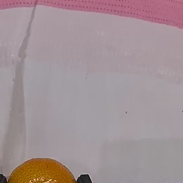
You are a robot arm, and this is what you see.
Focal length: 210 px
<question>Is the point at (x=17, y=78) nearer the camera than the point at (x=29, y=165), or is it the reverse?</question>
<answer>point at (x=29, y=165)</answer>
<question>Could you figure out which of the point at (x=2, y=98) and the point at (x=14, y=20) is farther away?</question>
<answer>point at (x=14, y=20)</answer>
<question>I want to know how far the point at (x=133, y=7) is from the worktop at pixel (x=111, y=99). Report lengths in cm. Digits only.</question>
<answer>20.8</answer>
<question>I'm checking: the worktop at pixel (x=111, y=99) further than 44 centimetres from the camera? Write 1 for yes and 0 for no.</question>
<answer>0</answer>
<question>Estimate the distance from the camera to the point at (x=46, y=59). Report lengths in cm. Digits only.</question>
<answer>21.9</answer>
